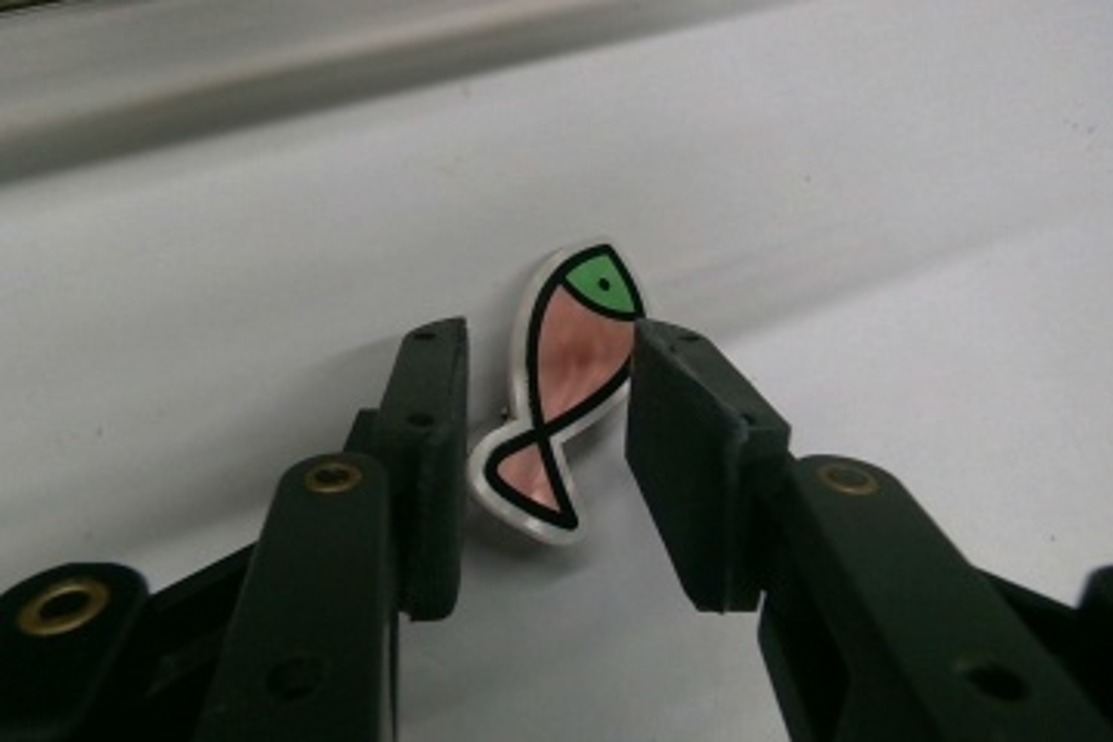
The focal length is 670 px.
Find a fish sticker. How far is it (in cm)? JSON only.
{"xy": [582, 304], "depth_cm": 11.2}
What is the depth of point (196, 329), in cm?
11.0
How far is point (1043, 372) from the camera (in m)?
0.13
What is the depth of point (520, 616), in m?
0.10
